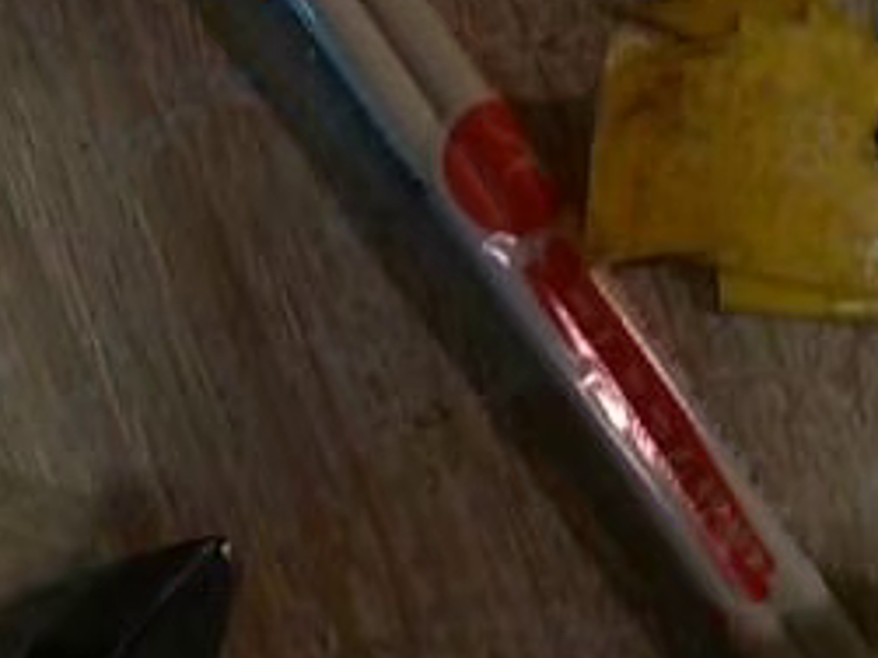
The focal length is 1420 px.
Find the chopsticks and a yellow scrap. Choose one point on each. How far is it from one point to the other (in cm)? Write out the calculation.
Chopsticks: pixel (540, 309), depth ≈ 11.3 cm
Yellow scrap: pixel (837, 166), depth ≈ 11.4 cm
Offset in the image plane ≈ 2.6 cm
Depth offset = 11.4 - 11.3 = 0.1 cm
Total distance = √(offset in the image plane² + depth offset²) = √(2.6² + 0.1²) = 2.6 cm
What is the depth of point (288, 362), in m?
0.12
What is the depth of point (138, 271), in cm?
11.6
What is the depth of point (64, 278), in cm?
11.6
